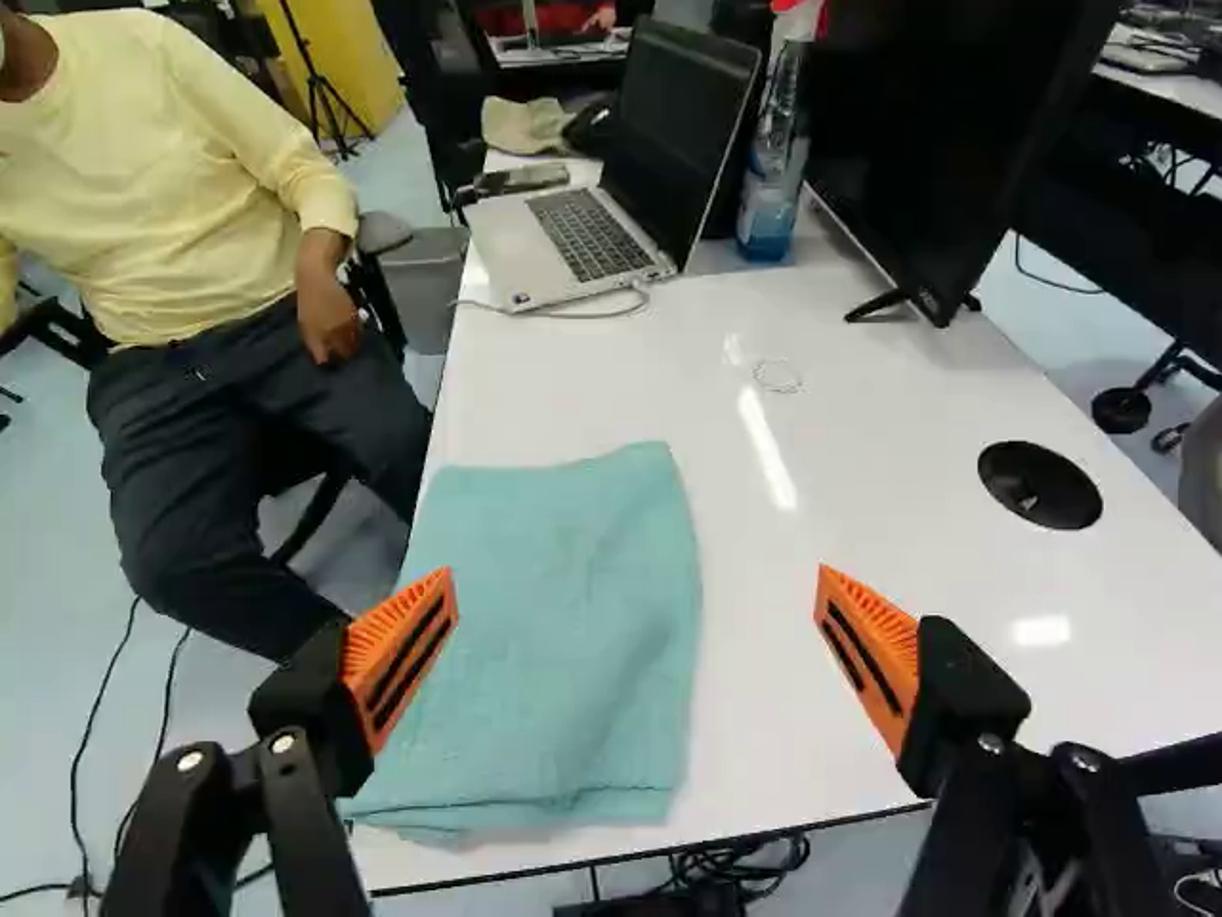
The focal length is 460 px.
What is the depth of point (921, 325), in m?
0.50
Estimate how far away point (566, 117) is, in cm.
90.5
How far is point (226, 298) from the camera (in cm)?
72.8
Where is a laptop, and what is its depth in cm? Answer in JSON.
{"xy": [575, 230], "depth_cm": 64.2}
